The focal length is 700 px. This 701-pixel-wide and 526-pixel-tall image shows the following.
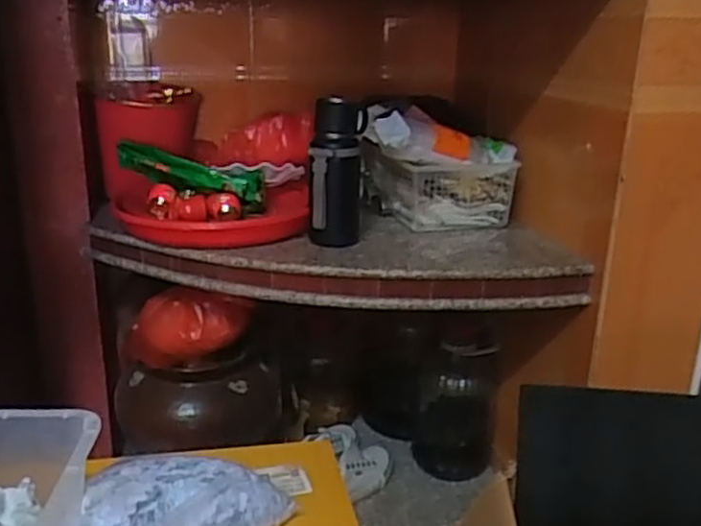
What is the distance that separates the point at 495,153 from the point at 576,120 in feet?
0.474

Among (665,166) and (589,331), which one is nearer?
(665,166)

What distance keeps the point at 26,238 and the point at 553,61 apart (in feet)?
3.124

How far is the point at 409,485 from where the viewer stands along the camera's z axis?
138.7 cm

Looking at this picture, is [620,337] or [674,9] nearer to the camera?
[674,9]

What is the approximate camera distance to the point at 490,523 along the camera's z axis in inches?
28.44

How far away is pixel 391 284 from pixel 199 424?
17.94 inches

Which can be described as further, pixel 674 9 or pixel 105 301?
pixel 105 301

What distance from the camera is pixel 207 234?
1.059 m

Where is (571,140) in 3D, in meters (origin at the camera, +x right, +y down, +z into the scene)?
(0.372, -0.207, 1.206)

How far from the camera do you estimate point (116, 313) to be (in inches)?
56.84

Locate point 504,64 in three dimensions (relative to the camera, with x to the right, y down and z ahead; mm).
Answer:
(271, -349, 1252)

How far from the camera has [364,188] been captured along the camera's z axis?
4.456ft

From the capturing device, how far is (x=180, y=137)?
138.4cm

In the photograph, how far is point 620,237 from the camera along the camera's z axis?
99.3 cm

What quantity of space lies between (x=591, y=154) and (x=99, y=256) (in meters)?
0.868

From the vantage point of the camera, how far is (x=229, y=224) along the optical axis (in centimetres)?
104.6

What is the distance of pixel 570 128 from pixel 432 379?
578 millimetres

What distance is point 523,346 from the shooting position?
1323mm

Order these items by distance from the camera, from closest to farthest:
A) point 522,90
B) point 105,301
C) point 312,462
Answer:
point 312,462
point 522,90
point 105,301

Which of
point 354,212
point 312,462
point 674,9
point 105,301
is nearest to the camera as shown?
point 312,462

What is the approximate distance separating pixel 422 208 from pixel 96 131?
2.061 feet

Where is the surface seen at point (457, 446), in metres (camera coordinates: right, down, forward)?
(0.206, 0.355, 1.366)
